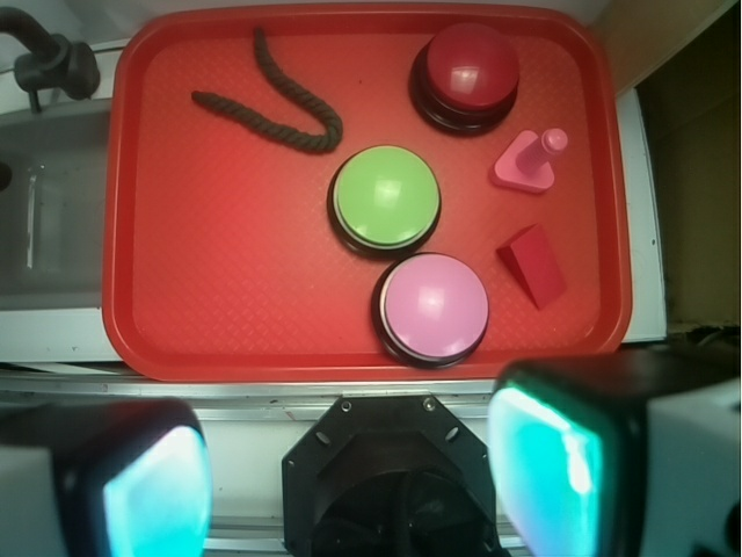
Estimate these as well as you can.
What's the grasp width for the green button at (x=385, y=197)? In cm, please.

7.7 cm

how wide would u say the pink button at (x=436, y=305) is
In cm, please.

7.7 cm

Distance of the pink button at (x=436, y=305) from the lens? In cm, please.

26.4 cm

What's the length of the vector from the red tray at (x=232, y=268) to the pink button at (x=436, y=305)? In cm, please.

15.8 cm

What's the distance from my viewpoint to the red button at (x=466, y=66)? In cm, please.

27.9 cm

